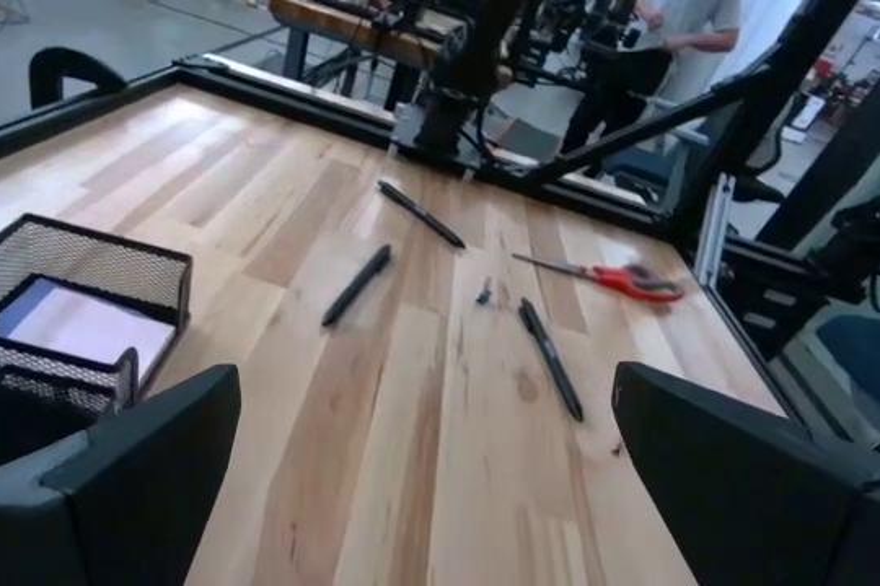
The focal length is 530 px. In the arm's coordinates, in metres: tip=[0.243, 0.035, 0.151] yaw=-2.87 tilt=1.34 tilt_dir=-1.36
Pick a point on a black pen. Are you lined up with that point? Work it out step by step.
Black pen: pixel (527, 311)
Spot straight below the gripper: below the picture
Offset right in the picture ≈ 0.164 m
Offset up in the picture ≈ 0.312 m
Picture right, in the arm's axes = (cos(yaw), sin(yaw)) = (cos(-2.87), sin(-2.87)) = (-0.963, -0.268)
Picture up, in the arm's axes = (-sin(yaw), cos(yaw)) = (0.268, -0.963)
Move = offset right · picture right + offset up · picture up = 0.164 · (-0.963, -0.268) + 0.312 · (0.268, -0.963) = (-0.074, -0.344) m
New position = tip + move = (0.243, 0.035) + (-0.074, -0.344) = (0.169, -0.309) m
Length of the move = √((-0.074)² + (-0.344)²) = 0.352 m
Lined up (within 0.02 m)? 0.352 ≥ 0.02, so no
